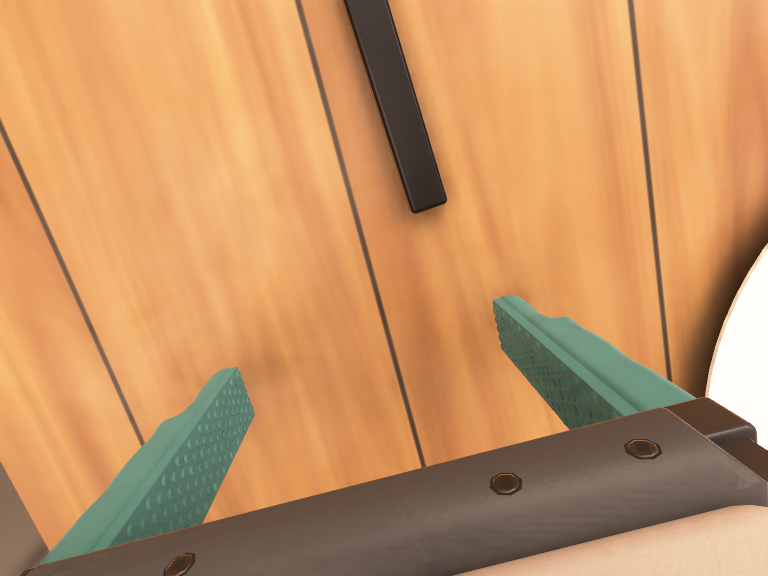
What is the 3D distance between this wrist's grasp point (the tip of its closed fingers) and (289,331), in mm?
43

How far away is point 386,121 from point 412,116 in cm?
1.0

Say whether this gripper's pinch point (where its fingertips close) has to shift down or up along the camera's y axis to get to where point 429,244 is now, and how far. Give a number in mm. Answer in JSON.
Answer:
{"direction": "up", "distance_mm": 50}

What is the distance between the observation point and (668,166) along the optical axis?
188 millimetres

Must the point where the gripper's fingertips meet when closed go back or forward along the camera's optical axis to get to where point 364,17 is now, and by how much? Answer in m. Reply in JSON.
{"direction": "back", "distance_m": 0.023}

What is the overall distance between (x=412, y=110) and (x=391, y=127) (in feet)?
0.034

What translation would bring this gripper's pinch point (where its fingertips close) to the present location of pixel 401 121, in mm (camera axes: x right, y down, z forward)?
(12, -96, -14)

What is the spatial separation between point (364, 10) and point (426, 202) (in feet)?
0.245

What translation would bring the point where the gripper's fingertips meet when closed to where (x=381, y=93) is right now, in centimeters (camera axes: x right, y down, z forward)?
(0.5, -10.6, -1.7)

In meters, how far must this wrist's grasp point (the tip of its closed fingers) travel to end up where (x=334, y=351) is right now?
0.026

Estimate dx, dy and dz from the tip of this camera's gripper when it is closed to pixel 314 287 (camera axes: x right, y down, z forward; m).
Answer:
(-0.026, -0.030, 0.011)

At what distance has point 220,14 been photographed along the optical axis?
16.7cm

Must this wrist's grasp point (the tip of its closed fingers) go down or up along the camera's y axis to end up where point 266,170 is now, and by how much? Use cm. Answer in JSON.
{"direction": "up", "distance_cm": 8.0}

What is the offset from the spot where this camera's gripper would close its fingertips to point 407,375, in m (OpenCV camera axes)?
(0.017, 0.012, 0.023)

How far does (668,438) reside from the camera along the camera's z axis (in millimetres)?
63

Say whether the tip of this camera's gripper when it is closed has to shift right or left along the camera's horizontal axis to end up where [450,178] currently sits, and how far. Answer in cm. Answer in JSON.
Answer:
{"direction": "right", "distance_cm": 3.4}

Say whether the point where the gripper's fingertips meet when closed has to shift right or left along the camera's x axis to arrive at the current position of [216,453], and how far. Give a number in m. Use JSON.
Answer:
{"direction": "left", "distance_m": 0.051}

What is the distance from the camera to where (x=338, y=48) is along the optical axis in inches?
6.76

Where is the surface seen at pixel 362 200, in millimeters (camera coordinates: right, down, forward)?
(-9, -38, 186)

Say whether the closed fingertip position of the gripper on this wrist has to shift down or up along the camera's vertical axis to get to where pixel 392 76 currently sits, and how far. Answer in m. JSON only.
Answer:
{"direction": "up", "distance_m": 0.112}
